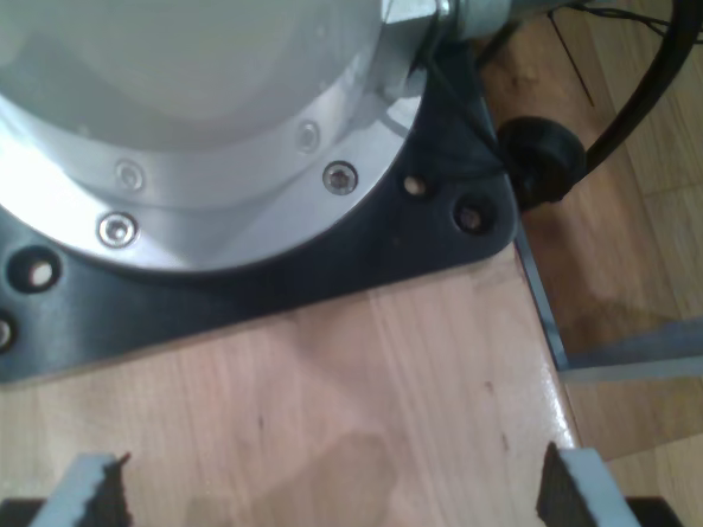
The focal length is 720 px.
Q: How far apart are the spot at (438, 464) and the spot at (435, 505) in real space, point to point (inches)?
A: 0.4 in.
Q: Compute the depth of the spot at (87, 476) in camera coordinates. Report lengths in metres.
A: 0.116 m.
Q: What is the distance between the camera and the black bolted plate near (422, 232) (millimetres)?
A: 193 mm.
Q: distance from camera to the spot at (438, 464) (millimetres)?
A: 187 mm.
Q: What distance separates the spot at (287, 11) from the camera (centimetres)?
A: 8.0 cm.
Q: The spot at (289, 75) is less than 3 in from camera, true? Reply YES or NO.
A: NO.
